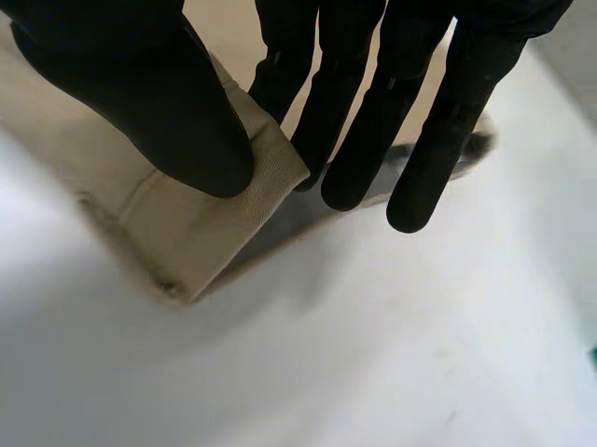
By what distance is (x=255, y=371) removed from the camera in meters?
0.168

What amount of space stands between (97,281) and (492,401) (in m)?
0.232

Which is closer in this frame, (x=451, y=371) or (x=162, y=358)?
(x=162, y=358)

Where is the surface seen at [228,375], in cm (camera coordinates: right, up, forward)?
(-3.0, -6.9, 16.3)

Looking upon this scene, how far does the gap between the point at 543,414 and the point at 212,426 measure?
0.715ft

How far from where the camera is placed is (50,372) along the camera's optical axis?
0.139 metres

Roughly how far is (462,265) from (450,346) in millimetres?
62

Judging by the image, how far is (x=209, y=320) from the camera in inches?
6.60

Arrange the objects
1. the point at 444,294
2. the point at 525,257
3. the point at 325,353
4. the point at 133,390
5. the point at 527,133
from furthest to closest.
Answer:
the point at 527,133
the point at 525,257
the point at 444,294
the point at 325,353
the point at 133,390

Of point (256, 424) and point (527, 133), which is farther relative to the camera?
point (527, 133)

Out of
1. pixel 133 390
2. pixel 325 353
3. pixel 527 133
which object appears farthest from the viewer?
pixel 527 133

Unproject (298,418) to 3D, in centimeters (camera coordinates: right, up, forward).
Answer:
(0.1, -9.2, 16.9)

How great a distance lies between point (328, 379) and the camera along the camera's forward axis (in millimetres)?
182

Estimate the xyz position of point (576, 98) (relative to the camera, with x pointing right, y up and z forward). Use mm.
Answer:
(406, 177, 526)

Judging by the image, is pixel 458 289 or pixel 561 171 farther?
pixel 561 171

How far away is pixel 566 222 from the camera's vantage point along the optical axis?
0.357 metres

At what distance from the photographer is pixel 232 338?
0.556 feet

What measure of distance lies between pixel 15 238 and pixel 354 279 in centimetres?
16.3

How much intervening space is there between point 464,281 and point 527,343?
66 mm

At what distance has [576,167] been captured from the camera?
1.387ft

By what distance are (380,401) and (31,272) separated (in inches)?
6.77

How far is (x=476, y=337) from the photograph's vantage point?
238 millimetres

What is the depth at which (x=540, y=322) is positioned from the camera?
274 mm
